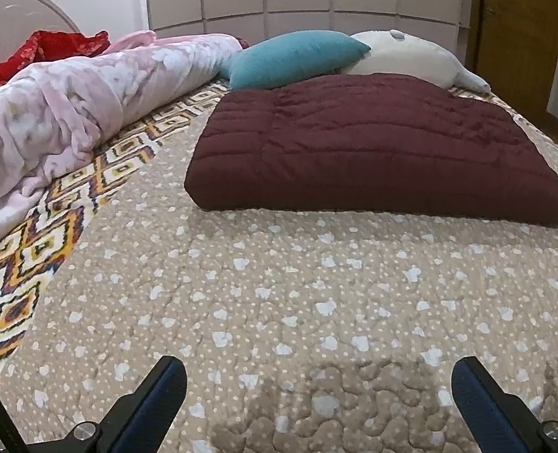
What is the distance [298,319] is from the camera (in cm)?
27.1

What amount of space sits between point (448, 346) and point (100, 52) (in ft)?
4.693

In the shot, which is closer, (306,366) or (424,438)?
(424,438)

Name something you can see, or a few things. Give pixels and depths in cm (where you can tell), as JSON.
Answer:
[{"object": "maroon quilted garment", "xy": [376, 153], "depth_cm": 35.0}, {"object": "pink blanket", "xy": [14, 142]}, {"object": "beige quilted bedspread", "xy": [300, 294], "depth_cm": 29.4}, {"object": "teal pillow", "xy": [292, 58], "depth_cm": 86.1}]

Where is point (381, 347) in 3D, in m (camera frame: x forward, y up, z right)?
(0.237, -0.093, 0.079)

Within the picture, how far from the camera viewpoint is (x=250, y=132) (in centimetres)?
42.1

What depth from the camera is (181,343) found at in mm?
256

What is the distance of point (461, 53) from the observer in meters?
2.196

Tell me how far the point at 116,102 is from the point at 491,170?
76.1 centimetres

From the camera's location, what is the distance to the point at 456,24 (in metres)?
1.679

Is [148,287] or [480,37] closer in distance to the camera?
[148,287]

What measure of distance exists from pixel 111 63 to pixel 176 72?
0.735ft

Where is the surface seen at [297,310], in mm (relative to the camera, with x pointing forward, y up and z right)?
(280, -72, 15)

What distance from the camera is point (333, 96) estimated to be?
0.472 m

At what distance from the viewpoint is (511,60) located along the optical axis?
2.132m

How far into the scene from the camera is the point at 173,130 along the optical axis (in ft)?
2.359

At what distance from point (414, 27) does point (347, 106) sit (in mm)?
1918

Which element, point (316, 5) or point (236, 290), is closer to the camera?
point (236, 290)
